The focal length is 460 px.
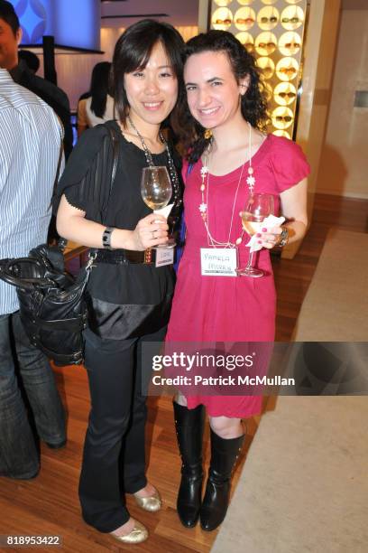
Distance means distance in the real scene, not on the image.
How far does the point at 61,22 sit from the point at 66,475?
4.22m

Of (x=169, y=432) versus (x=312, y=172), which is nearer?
(x=169, y=432)

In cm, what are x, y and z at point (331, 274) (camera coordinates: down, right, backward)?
(-2, 154, -475)

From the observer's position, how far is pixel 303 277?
4602mm

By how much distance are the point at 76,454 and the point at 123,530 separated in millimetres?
546

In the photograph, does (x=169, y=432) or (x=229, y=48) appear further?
(x=169, y=432)

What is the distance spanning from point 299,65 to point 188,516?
422 cm

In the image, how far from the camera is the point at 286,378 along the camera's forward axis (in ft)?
9.46

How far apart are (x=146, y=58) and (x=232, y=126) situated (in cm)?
39

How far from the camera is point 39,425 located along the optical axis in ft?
7.17

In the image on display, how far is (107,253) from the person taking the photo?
1423 mm

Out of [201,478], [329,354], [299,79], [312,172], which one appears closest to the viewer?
[201,478]

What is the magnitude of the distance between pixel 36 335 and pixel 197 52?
3.53 feet

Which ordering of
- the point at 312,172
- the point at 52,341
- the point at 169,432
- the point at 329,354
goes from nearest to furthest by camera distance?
the point at 52,341 < the point at 169,432 < the point at 329,354 < the point at 312,172

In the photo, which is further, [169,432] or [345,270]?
[345,270]

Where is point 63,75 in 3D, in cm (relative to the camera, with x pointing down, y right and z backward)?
(-224, -134, -507)

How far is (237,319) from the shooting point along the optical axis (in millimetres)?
1590

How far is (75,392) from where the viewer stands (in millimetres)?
2641

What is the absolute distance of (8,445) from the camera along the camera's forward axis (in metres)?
1.93

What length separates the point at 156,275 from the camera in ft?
4.92

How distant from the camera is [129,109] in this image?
1.48m

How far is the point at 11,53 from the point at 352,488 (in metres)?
2.70

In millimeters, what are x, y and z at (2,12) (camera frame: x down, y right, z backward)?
(-1279, -881, -2207)
